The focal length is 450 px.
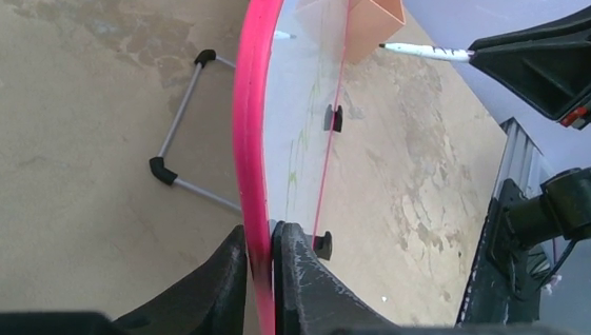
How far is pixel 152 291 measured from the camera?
1.039 feet

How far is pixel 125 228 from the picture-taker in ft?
1.065

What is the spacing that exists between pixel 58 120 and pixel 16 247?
0.097 m

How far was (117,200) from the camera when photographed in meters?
0.330

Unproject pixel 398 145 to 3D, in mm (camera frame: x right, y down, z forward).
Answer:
(137, -29, 601)

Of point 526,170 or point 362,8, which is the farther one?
point 526,170

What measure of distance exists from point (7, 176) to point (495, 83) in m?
0.831

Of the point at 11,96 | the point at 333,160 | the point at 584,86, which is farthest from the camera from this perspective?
the point at 333,160

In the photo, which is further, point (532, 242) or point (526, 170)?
point (526, 170)

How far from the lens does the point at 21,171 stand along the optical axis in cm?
29.7

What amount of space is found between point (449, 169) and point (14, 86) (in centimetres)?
54.7

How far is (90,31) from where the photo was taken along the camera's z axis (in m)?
0.376

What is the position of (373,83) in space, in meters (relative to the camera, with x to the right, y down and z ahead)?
(0.109, -0.117, 0.632)

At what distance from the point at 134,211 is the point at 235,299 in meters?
0.255

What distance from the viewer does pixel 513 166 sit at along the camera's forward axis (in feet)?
2.605

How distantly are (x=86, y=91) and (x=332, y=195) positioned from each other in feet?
0.834

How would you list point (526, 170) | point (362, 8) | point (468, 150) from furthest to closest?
1. point (526, 170)
2. point (468, 150)
3. point (362, 8)

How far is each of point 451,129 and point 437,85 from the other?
8.7cm

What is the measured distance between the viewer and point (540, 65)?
0.340m

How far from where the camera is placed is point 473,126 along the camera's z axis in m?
0.776

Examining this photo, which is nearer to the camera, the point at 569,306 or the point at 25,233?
the point at 25,233

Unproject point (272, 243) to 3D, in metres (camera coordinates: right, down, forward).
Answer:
(-0.007, 0.022, 0.129)

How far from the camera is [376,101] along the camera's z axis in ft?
2.014
